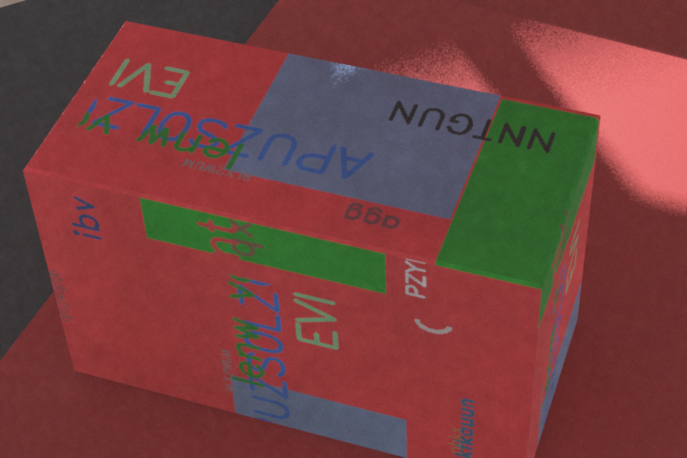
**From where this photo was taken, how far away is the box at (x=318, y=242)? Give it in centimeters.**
36 centimeters

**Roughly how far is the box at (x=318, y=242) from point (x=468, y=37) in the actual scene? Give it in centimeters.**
19 centimeters

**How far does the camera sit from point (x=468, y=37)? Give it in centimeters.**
52 centimeters

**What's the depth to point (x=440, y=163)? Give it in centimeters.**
37 centimeters

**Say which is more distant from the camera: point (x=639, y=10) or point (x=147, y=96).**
point (x=147, y=96)

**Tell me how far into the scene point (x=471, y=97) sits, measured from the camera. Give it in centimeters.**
38 centimeters

